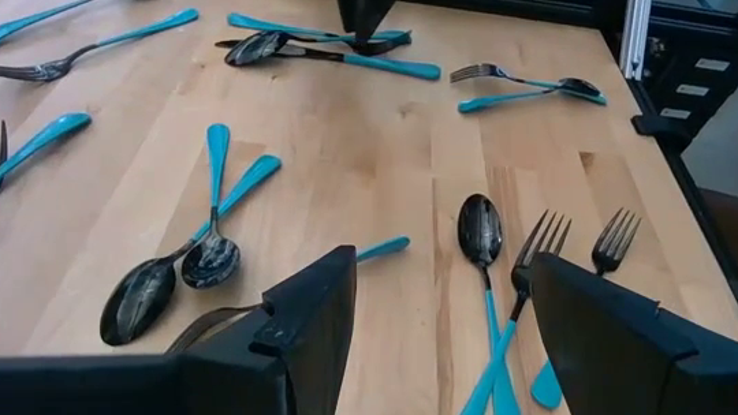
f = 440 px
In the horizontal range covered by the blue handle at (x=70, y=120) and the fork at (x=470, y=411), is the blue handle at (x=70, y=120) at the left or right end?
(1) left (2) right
1
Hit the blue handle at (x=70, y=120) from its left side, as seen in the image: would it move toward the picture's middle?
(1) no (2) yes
2
